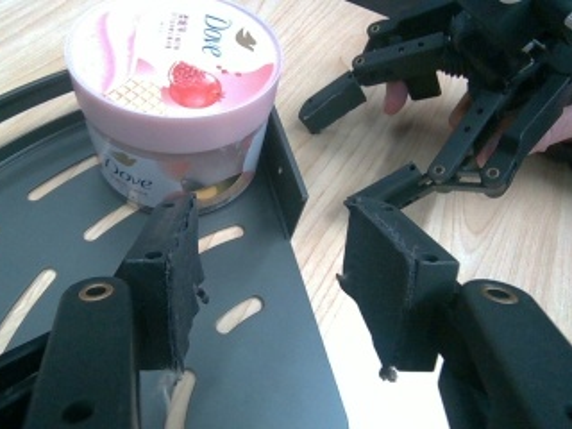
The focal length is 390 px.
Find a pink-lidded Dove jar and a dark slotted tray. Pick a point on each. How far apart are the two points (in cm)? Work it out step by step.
Pink-lidded Dove jar: pixel (172, 61), depth: about 16.7 cm
Dark slotted tray: pixel (265, 385), depth: about 16.6 cm
Offset in the image plane: about 14.4 cm
Depth offset = 16.7 - 16.6 = 0.1 cm
Distance = sqrt(offset in the image plane^2 + depth offset^2) = sqrt(14.4^2 + 0.1^2) = 14.4 cm
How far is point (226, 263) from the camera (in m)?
0.20
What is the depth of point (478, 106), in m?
0.19
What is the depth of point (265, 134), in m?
0.22
